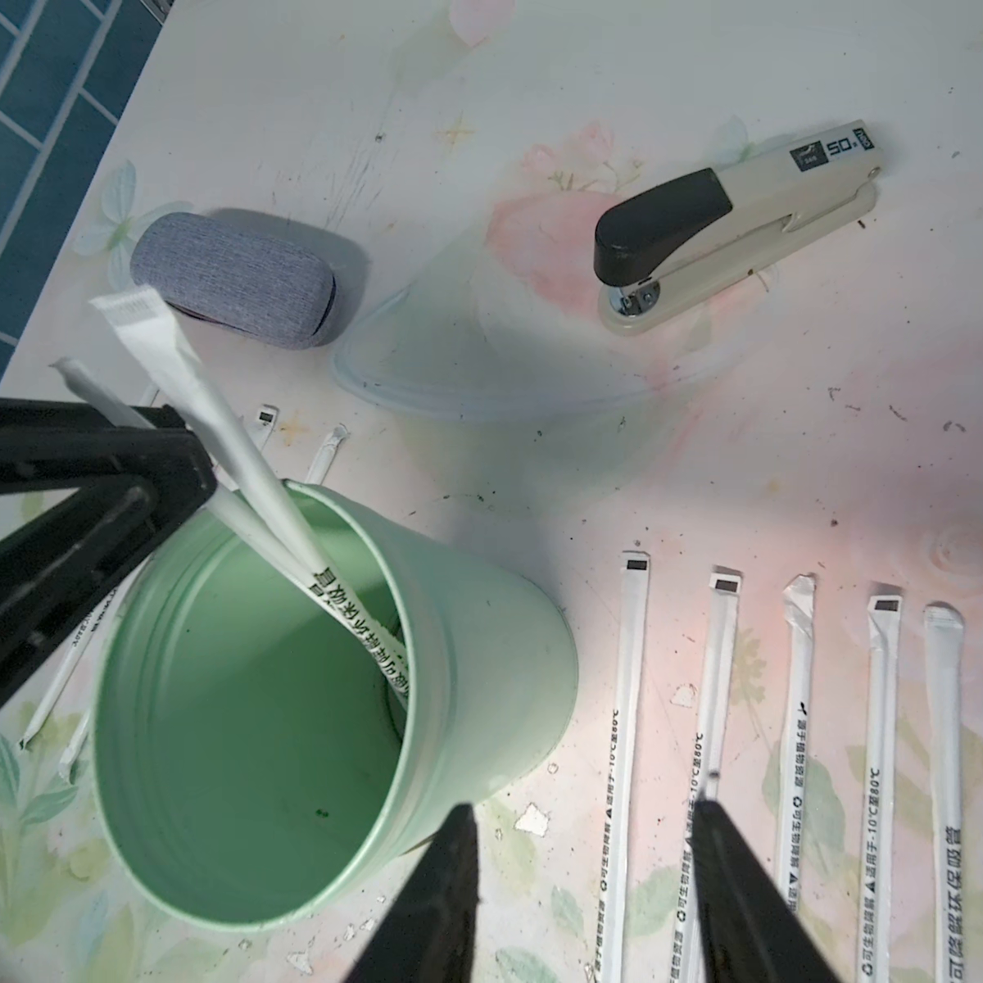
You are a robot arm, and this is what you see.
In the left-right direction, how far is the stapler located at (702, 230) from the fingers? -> Right by 2.4 inches
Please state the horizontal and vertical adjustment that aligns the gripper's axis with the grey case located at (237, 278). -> Left by 8.5 inches, then up by 2.1 inches
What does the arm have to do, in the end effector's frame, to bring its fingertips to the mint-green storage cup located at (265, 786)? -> Left by 4.3 inches, then down by 3.2 inches, then forward by 2.8 inches
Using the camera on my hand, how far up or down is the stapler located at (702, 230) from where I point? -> Up by 3.2 inches
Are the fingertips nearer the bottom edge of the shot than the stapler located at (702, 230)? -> Yes
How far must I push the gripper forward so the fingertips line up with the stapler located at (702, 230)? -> 9.2 inches
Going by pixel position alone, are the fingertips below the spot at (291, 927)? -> No
